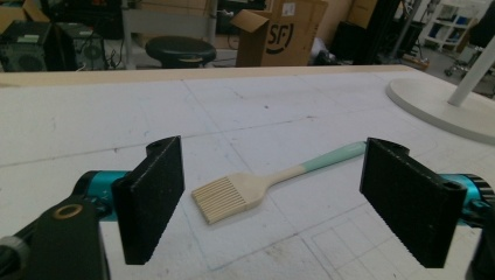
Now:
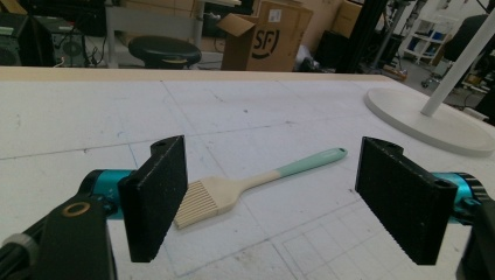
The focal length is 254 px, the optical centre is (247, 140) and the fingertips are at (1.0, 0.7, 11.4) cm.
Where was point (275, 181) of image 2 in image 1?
[300, 176]
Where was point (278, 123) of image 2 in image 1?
[299, 118]
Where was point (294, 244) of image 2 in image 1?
[323, 238]
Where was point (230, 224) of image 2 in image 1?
[259, 219]
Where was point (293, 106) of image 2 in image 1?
[313, 101]
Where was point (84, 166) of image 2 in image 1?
[116, 165]
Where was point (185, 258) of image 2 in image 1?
[217, 252]
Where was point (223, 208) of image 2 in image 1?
[251, 203]
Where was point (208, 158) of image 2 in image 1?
[233, 154]
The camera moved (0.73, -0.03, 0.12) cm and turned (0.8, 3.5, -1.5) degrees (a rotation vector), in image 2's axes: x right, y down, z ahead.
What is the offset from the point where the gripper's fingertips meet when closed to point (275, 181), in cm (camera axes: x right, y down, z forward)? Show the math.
Match in image 1: (300, 176)
Lens distortion: small
With the camera's turn undone = (300, 176) rotated by (-0.8, -3.5, 1.5) degrees = (283, 180)
Disparity in x = 283 - 275 = 8 px, too small to triangulate
Depth ≈ 22.2 cm
Right of the camera = (x - centre x) × depth / focal length = (275 - 247) × 22.2 / 254 = 2.4 cm
Down from the camera = (y - centre y) × depth / focal length = (181 - 140) × 22.2 / 254 = 3.6 cm
From the fingertips = (right, down, depth) - fingertips = (2.4, 3.6, 22.2) - (1.0, 0.7, 11.4) = (1.4, 2.9, 10.8) cm
If I closed now, would that point be between the fingertips? no
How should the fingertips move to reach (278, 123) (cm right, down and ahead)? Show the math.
Match in image 1: (299, 118)
Lens distortion: small
With the camera's turn undone = (299, 118) rotated by (-0.8, -3.5, 1.5) degrees = (283, 123)
Disparity in x = 283 - 278 = 5 px, too small to triangulate
Depth ≈ 31.5 cm
Right of the camera = (x - centre x) × depth / focal length = (278 - 247) × 31.5 / 254 = 3.8 cm
Down from the camera = (y - centre y) × depth / focal length = (123 - 140) × 31.5 / 254 = -2.1 cm
From the fingertips = (right, down, depth) - fingertips = (3.8, -2.1, 31.5) - (1.0, 0.7, 11.4) = (2.8, -2.8, 20.1) cm
If I closed now, would that point be between the fingertips? no
